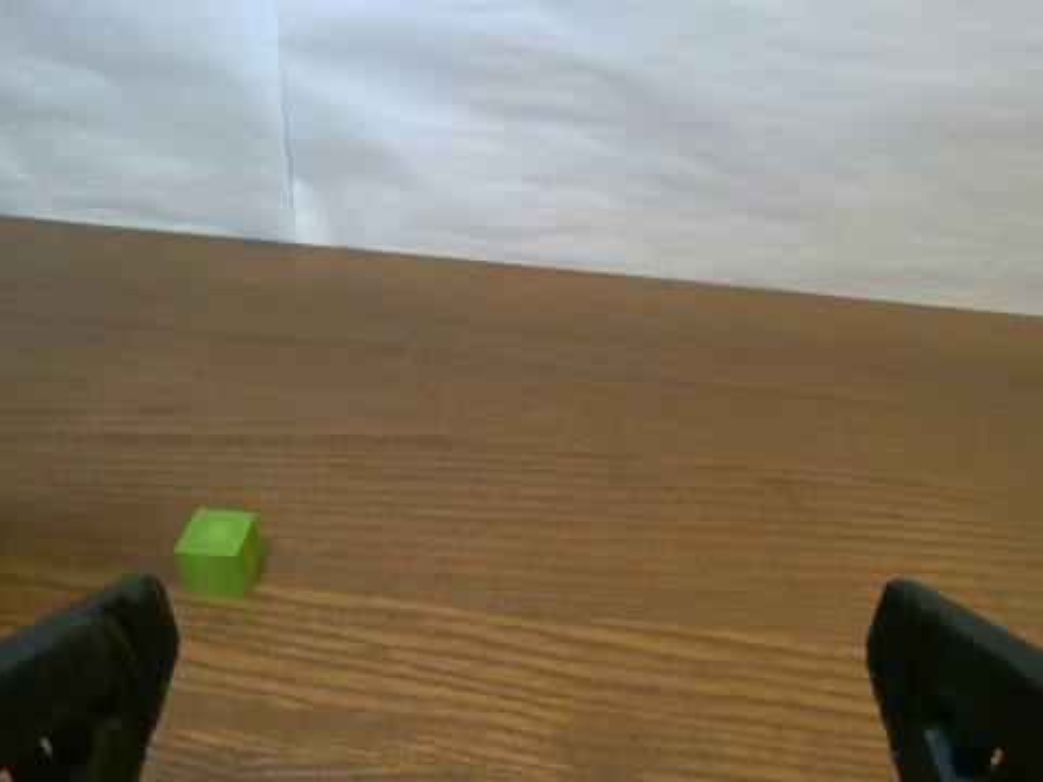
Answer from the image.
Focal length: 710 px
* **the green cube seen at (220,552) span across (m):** 0.035
